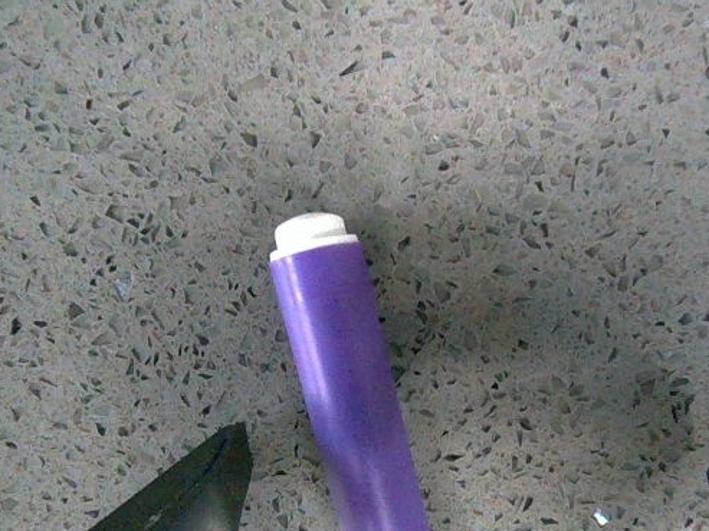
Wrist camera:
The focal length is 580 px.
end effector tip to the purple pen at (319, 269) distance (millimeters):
41
